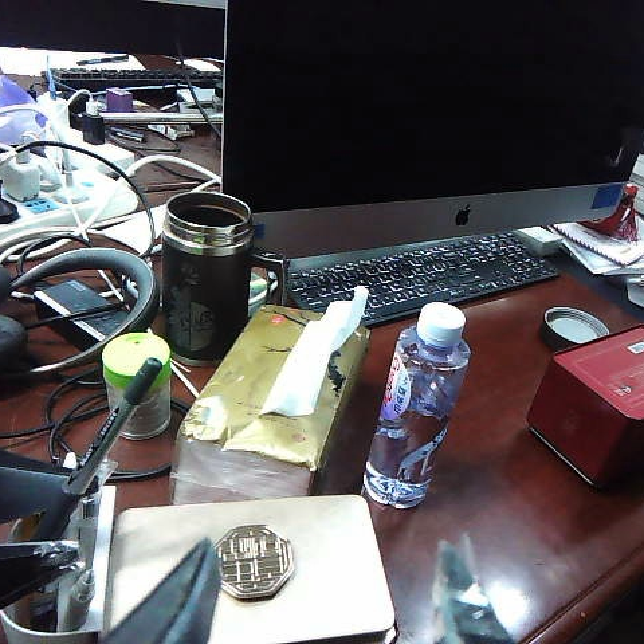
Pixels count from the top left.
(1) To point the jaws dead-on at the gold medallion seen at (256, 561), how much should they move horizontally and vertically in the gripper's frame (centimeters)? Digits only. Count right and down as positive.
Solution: [-6.3, 21.0]
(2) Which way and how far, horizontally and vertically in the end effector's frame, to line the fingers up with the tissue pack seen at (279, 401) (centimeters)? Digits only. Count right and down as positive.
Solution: [-7.0, 19.8]
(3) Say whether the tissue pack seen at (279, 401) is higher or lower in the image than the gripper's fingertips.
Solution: higher
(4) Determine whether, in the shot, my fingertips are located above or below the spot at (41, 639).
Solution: above
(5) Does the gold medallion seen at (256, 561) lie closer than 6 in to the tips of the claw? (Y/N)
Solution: N
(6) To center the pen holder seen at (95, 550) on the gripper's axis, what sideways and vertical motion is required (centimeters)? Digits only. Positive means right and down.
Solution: [-14.5, 19.2]
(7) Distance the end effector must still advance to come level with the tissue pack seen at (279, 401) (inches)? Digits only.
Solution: 11.0
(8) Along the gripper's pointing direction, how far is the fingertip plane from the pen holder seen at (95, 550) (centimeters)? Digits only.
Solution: 14.7
